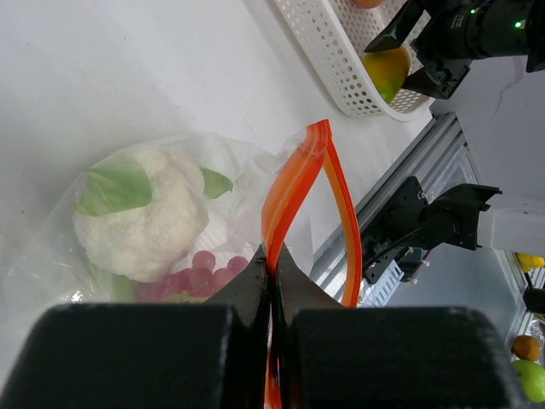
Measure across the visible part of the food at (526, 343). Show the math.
Physical span ≈ 5.1 cm
Endpoints: (524, 358), (528, 336)
Apparent span = √((528 - 524)² + (358 - 336)²) = 22 px
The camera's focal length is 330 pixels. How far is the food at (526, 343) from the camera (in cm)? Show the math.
Depth = focal length × physical span / apparent span = 330 × 5.1 / 22 = 76.5 cm
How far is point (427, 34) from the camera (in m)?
0.37
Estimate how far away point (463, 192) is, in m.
0.44
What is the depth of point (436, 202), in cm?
44.0
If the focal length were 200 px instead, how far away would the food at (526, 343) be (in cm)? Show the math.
Depth = focal length × physical span / apparent span = 200 × 5.1 / 22 = 46.4 cm
